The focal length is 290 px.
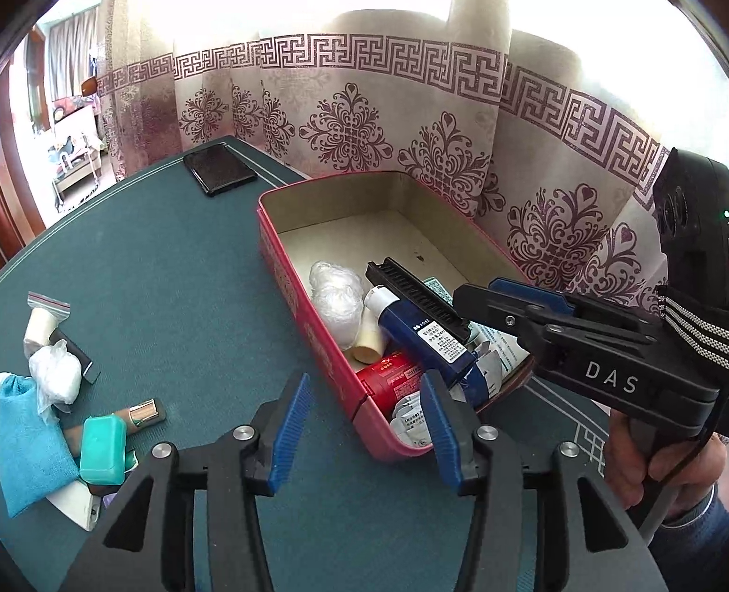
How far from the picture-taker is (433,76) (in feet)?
0.686

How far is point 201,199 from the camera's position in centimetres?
32.1

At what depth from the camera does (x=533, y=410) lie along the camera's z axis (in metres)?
0.203

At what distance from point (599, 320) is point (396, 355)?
139 mm

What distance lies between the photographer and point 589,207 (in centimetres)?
17.2

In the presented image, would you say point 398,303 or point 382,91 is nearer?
point 398,303

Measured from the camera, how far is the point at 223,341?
21.0 centimetres

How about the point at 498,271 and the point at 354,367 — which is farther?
the point at 498,271

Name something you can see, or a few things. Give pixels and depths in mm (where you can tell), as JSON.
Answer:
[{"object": "red tin box", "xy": [316, 347]}, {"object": "black phone", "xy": [220, 169], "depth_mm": 358}, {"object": "black folding comb", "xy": [419, 298], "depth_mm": 210}, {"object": "curtain", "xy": [461, 145], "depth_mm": 222}, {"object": "zip bag", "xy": [44, 319]}, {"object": "gold-capped tube", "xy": [145, 410], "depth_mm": 146}]

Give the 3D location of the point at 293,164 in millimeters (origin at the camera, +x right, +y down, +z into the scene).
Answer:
(-106, -198, 394)

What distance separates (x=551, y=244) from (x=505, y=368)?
116 millimetres

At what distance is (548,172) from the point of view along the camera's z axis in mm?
191

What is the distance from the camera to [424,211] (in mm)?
310

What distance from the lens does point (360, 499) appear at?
15.3 cm

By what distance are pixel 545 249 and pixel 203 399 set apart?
306 mm

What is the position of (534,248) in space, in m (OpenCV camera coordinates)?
(0.155, -0.044, 0.228)

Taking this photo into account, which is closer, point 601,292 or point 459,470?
point 459,470

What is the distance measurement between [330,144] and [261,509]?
41.2 centimetres
